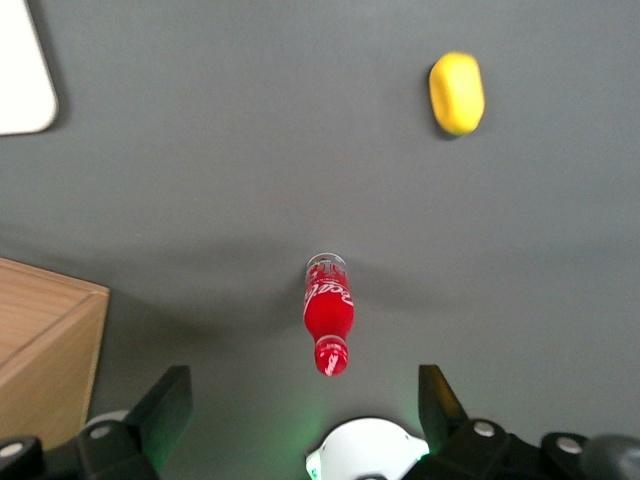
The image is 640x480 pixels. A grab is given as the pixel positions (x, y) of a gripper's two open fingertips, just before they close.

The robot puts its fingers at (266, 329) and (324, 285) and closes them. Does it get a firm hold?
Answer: No

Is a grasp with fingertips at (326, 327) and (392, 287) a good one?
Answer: No

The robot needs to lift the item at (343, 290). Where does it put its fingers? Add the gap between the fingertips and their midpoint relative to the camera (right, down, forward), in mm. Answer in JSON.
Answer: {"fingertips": [[300, 337], [355, 329]], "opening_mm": 48, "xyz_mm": [3, 80, 334]}

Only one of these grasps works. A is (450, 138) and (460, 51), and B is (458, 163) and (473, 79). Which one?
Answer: A

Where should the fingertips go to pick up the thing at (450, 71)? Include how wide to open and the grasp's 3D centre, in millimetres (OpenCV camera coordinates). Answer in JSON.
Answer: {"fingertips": [[414, 104], [492, 86]], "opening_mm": 87, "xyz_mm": [141, -158, 418]}

